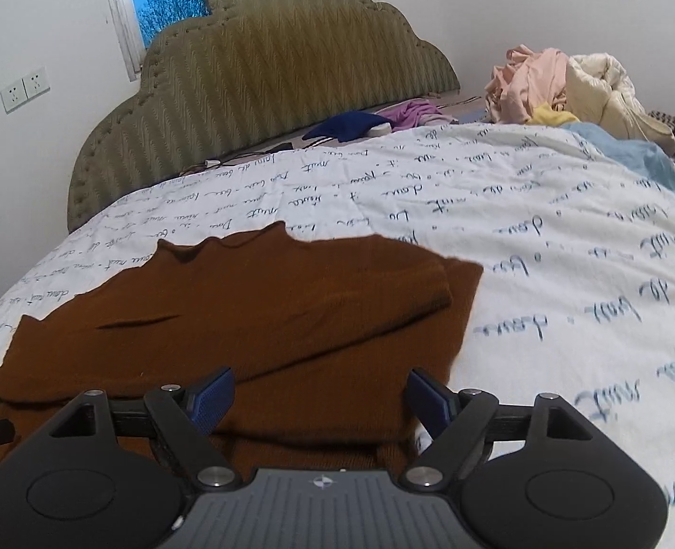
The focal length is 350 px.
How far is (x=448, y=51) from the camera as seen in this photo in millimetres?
1820

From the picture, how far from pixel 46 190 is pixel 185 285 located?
985 millimetres

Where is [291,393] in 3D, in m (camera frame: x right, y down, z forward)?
(-0.025, 0.065, 0.185)

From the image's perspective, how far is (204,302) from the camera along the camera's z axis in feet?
0.960

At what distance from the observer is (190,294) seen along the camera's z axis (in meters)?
0.308

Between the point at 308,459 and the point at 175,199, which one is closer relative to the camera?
the point at 308,459

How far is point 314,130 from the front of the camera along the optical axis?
3.596ft

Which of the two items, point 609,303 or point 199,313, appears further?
point 199,313

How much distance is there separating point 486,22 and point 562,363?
219.6cm

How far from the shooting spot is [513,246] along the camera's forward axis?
0.870 feet

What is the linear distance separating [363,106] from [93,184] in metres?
1.187

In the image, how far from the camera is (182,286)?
1.057 feet

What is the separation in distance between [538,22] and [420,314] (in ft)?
6.843

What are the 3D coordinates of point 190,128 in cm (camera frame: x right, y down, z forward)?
(-49.9, -50.9, 107.4)

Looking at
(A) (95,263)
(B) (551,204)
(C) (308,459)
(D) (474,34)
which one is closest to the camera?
(C) (308,459)

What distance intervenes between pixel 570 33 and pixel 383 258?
1.989 m

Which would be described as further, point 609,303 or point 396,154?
point 396,154

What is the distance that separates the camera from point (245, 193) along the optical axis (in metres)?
0.545

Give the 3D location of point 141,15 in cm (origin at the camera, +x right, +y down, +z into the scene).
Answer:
(-67.9, -93.9, 86.7)

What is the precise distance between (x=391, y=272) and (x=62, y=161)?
3.793 ft

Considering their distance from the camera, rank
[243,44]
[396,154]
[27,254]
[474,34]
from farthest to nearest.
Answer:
1. [474,34]
2. [243,44]
3. [27,254]
4. [396,154]

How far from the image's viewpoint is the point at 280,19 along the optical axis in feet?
3.711

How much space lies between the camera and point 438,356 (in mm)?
180
